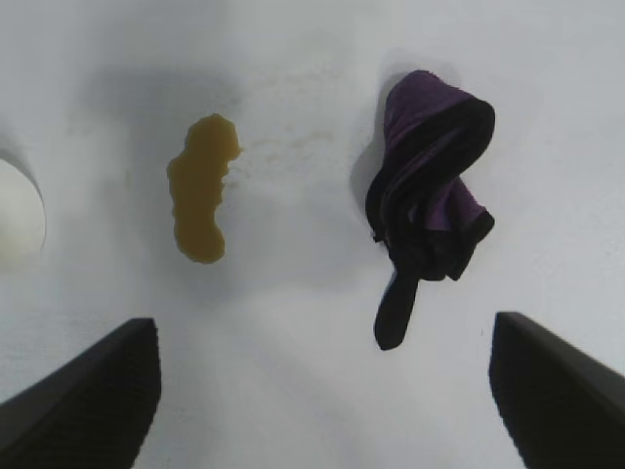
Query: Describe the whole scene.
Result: A pale, lightly marked surface is seen from above, with a wavy-edged brown item on the left and a crumpled dark purple and black cloth-like item on the right. Part of a round white object shows at the left edge. Two dark, blurred gripper tips reach in from the lower corners, and soft shadows fall across the surface.
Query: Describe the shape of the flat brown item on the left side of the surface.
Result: Elongated, with wavy, rounded edges
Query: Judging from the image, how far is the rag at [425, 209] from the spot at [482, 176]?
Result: 0.047 meters
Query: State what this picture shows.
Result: A crumpled dark purple and black piece of fabric and a flat brown item lie on a pale surface, with dark gripper tips at the lower corners.
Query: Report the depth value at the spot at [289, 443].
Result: 0.290 meters
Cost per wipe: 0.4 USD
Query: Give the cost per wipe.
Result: 0.4 USD
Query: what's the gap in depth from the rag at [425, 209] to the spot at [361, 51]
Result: 0.038 meters
